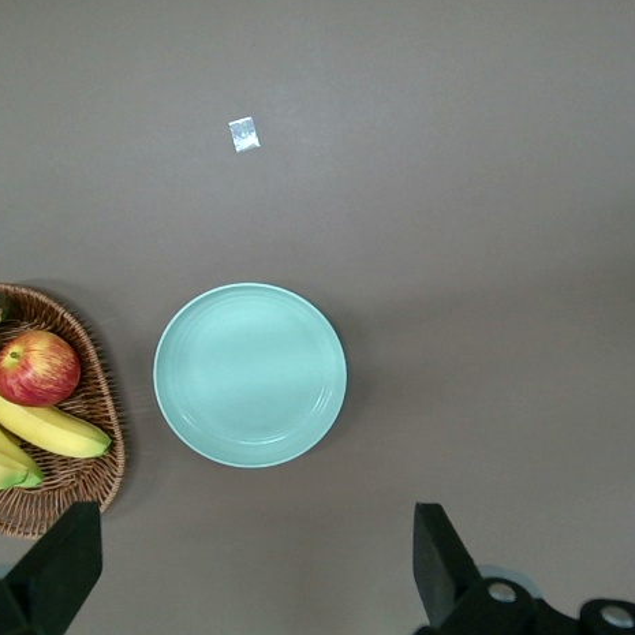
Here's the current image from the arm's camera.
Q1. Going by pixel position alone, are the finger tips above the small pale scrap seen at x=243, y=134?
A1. no

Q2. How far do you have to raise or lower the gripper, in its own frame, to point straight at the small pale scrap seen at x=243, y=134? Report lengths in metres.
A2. up 0.208 m

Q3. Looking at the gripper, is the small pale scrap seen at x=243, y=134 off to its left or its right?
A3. left

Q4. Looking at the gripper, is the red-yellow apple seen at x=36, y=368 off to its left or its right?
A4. left

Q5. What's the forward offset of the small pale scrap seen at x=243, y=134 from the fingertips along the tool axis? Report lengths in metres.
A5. 0.376 m

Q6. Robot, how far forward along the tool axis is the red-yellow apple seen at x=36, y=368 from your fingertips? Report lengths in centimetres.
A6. 32.2 cm

